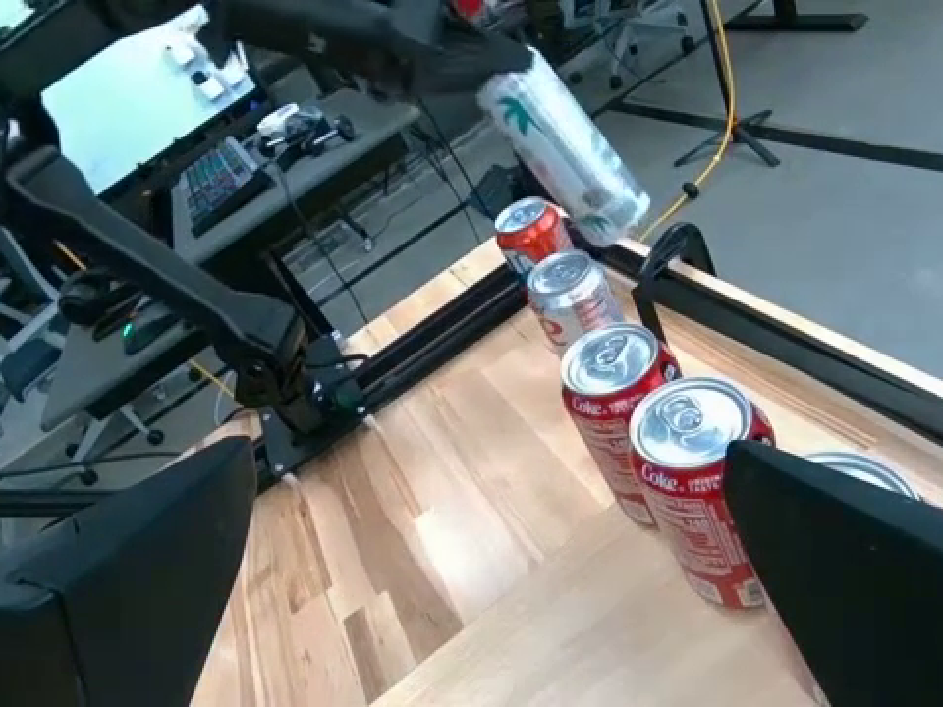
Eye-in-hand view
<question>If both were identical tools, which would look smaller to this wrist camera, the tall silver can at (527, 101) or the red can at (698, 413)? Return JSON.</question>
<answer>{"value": "the tall silver can"}</answer>
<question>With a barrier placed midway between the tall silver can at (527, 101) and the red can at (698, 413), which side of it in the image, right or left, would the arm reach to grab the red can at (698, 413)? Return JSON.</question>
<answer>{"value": "right"}</answer>
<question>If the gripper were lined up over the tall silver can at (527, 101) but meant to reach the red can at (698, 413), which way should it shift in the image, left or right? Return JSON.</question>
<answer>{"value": "right"}</answer>
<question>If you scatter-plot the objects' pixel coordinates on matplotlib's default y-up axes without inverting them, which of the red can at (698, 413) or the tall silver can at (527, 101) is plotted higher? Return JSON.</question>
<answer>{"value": "the red can"}</answer>
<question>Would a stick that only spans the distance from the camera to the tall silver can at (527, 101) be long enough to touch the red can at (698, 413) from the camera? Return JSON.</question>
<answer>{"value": "yes"}</answer>
